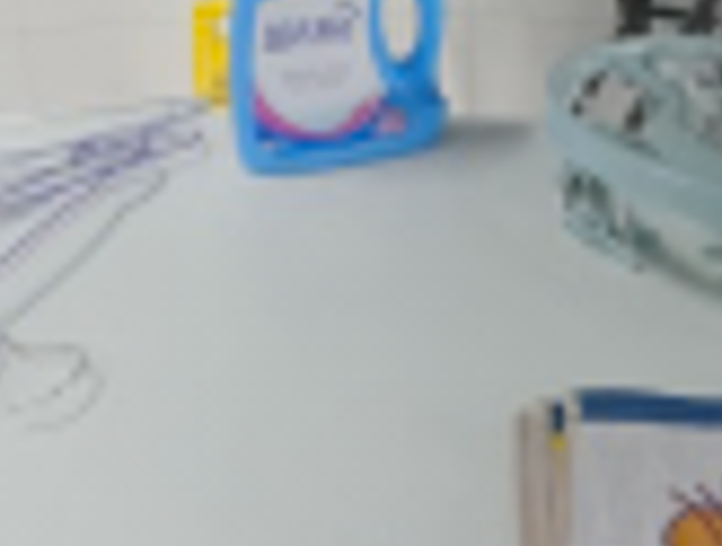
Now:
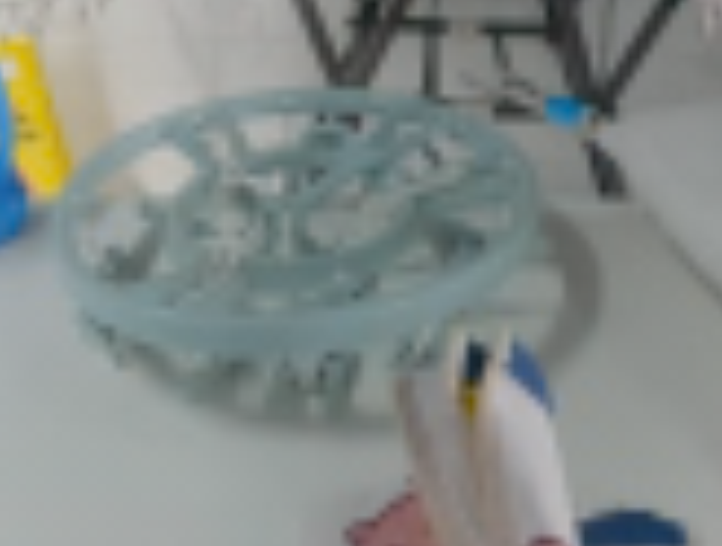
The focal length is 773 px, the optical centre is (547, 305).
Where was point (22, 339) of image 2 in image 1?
[496, 236]
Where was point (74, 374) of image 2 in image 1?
[583, 271]
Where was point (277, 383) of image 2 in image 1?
out of view
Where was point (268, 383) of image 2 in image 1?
out of view
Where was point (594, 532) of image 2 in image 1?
out of view
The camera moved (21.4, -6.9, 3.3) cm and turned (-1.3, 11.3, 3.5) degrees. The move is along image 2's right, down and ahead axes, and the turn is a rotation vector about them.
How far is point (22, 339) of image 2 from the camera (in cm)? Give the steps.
Match in image 1: (496, 236)
Lens distortion: too large to triangulate
Depth by eye ≈ 41.1 cm
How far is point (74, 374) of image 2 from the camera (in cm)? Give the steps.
Match in image 1: (583, 271)
Lens distortion: too large to triangulate
Depth by eye ≈ 39.6 cm
